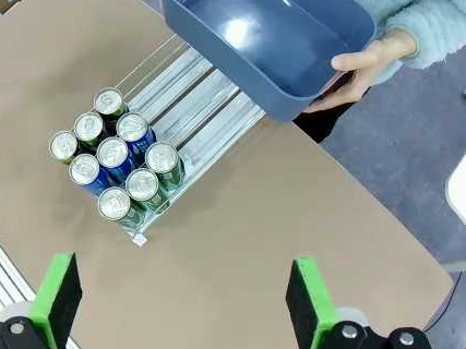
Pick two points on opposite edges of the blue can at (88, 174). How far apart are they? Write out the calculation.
True size ≈ 4.8 cm
Edges: (78, 184), (101, 165)
Size in pixels = sqrt((101 - 78)^2 + (184 - 165)^2) = 30 px
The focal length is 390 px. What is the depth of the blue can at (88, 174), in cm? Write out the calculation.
Depth = focal length * true size / size in pixels = 390 * 4.8 / 30 = 62.4 cm
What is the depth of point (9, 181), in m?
0.785
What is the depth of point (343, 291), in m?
0.651
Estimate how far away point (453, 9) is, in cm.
47.2
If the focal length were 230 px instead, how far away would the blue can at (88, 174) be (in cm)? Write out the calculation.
Depth = focal length * true size / size in pixels = 230 * 4.8 / 30 = 36.8 cm
